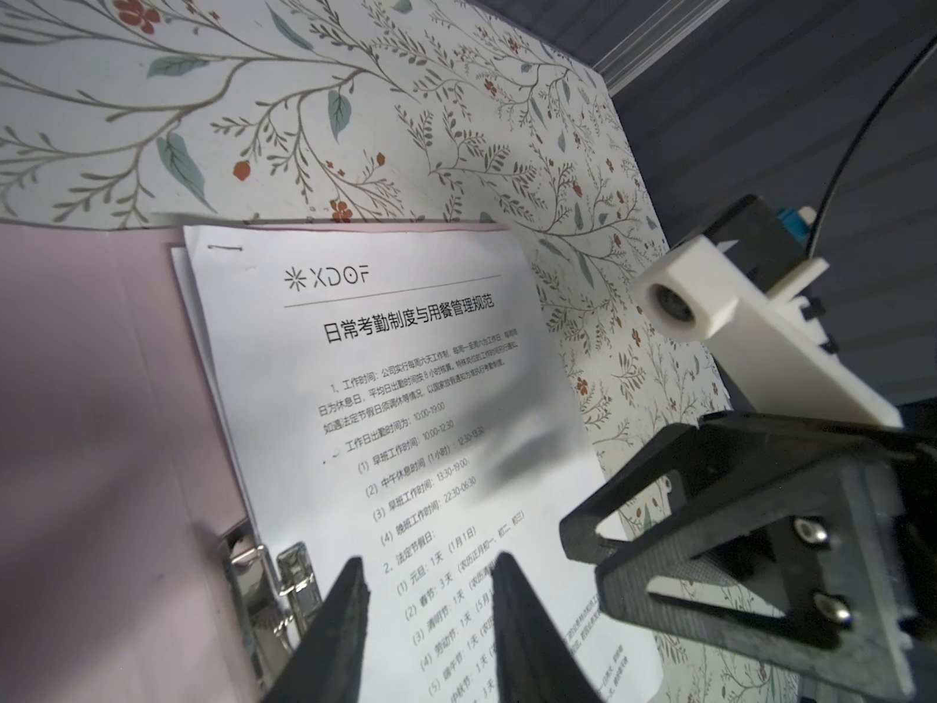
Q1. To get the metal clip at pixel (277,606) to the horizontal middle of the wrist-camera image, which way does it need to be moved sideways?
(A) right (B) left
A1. A

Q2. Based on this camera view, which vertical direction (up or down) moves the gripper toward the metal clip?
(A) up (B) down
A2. B

